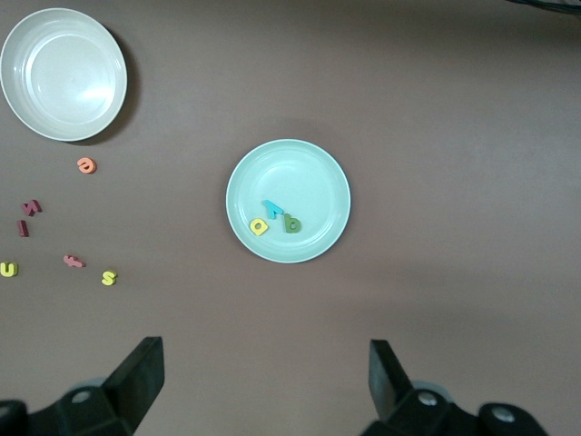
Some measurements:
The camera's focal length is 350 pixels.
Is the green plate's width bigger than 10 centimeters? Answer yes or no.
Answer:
yes
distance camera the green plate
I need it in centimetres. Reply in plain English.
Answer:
I'd estimate 58 centimeters.
